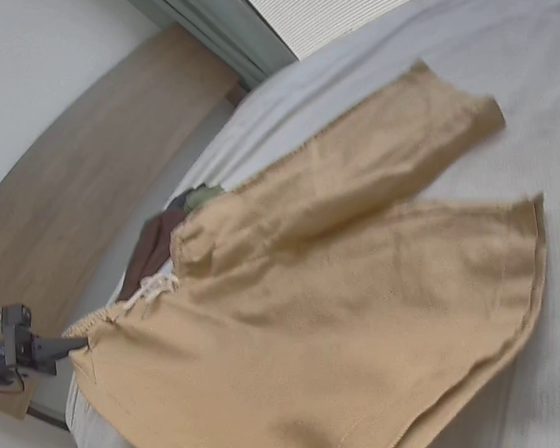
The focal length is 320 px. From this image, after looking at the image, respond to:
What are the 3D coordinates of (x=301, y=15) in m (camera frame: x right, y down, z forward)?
(0.052, -0.848, 1.265)

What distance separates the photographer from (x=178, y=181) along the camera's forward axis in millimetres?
1233

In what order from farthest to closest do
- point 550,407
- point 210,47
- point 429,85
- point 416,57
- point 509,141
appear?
1. point 210,47
2. point 416,57
3. point 429,85
4. point 509,141
5. point 550,407

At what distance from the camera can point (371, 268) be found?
226 millimetres

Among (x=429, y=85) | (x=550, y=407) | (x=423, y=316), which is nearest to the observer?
(x=550, y=407)

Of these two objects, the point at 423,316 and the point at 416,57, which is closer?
the point at 423,316

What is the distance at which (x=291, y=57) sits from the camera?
53.43 inches

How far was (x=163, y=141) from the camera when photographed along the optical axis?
4.001ft

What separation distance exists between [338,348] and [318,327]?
0.031 meters

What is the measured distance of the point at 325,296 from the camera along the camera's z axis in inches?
9.31

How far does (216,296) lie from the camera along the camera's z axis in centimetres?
32.9

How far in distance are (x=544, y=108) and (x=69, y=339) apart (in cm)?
55.9

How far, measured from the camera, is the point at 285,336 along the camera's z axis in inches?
9.29

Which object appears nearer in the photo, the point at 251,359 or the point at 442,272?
the point at 442,272

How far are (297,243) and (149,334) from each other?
17.6 cm

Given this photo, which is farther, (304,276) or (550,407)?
(304,276)

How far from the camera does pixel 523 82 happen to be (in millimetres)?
261

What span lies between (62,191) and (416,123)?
1.044 meters

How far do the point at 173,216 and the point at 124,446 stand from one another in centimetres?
42.5

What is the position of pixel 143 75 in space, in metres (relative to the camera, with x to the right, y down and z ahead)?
(-0.531, -0.579, 1.236)

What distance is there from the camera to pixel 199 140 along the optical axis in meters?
1.333

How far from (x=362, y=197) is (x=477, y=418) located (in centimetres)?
20.4

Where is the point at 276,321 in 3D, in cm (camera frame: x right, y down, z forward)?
(-0.4, 7.6, 25.4)
